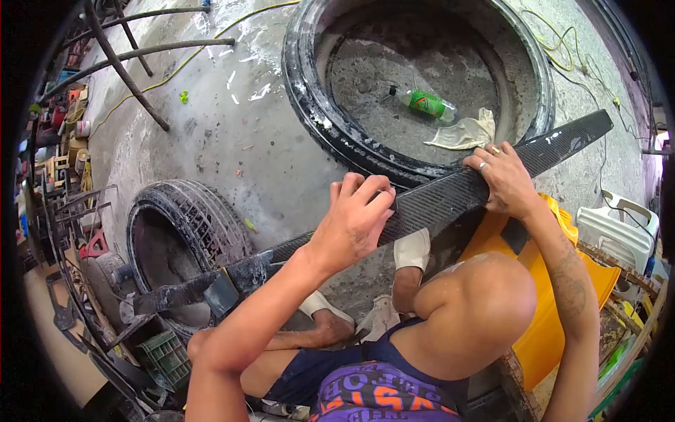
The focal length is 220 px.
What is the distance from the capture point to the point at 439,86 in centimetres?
53.4

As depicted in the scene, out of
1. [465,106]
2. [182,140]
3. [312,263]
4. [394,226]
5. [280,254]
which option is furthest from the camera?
[182,140]

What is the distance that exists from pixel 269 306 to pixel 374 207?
18.2cm

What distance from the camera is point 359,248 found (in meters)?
0.265

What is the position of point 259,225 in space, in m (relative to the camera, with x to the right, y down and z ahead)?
(-0.290, 0.053, 0.669)

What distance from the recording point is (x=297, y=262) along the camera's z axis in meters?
0.273

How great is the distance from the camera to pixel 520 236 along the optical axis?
34.9 cm

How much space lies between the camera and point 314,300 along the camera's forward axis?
640 mm

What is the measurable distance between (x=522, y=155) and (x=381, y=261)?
49.0 centimetres

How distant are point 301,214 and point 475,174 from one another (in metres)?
0.494

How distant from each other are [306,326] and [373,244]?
63.0 centimetres

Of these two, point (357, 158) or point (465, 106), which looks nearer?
point (357, 158)

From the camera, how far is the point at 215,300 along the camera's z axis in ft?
1.274

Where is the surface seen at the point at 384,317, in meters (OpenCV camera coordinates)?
(0.106, 0.311, 0.561)

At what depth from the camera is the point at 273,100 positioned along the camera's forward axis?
589mm

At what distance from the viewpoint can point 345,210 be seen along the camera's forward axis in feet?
0.861

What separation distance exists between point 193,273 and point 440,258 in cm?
100.3

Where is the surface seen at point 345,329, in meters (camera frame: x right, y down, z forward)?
(-0.006, 0.377, 0.608)

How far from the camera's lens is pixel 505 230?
1.260 ft

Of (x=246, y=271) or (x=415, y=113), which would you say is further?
(x=415, y=113)

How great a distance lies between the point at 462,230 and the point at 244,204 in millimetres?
697

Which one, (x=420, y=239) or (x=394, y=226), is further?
(x=420, y=239)

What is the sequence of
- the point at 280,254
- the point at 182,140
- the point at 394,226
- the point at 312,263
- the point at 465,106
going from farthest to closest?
the point at 182,140, the point at 465,106, the point at 280,254, the point at 394,226, the point at 312,263
